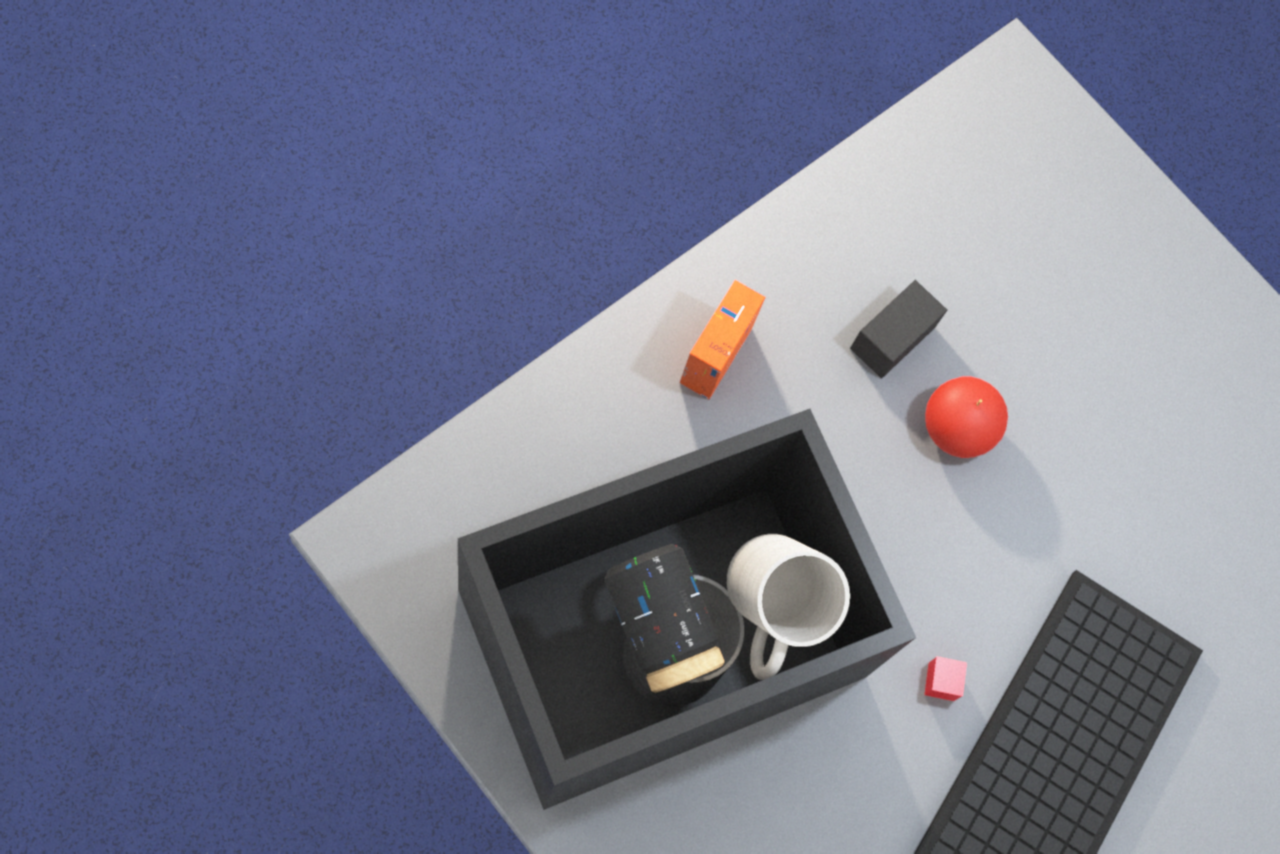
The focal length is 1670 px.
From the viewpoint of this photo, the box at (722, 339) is 1.5 m away.
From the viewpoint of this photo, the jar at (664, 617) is 1.3 m away.
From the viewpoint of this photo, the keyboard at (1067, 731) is 1.4 m away.
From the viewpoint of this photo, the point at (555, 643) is 1.4 m away.
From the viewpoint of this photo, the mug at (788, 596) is 1.3 m away.
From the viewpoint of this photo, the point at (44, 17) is 2.3 m away.
